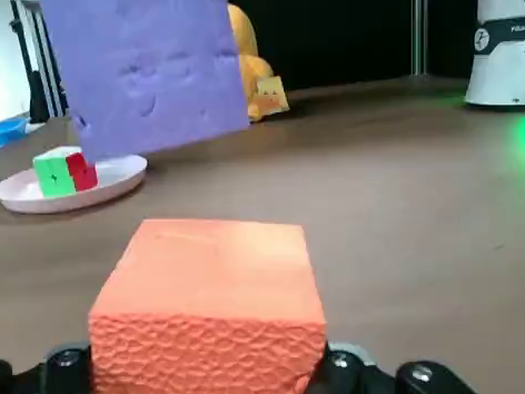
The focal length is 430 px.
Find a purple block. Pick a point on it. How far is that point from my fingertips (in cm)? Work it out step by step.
Where the fingertips would meet: pixel (218, 316), depth ~ 15.6 cm
Purple block: pixel (141, 37), depth ~ 17.7 cm
Forward = object depth - fingertip depth = 17.7 - 15.6 = 2.1 cm
Right of the fingertips ~ -3.3 cm
Down from the fingertips ~ -10.8 cm
Total distance = sqrt(forward**2 + right**2 + down**2) = sqrt(2.1**2 + (-3.3)**2 + (-10.8)**2) = 11.5 cm
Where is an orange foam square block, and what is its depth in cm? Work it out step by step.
Pixel: (208, 323)
Edge pixels: (90, 328), (324, 328)
Size in pixels = 324 - 90 = 234 px
Real size ~ 5.8 cm
Distance from the camera = focal length * real size / size in pixels = 430 * 5.8 / 234 = 10.7 cm
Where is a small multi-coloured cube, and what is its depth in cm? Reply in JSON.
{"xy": [62, 169], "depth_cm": 49.8}
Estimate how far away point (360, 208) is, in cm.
39.7
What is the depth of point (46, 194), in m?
0.51
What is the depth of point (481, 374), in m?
0.20
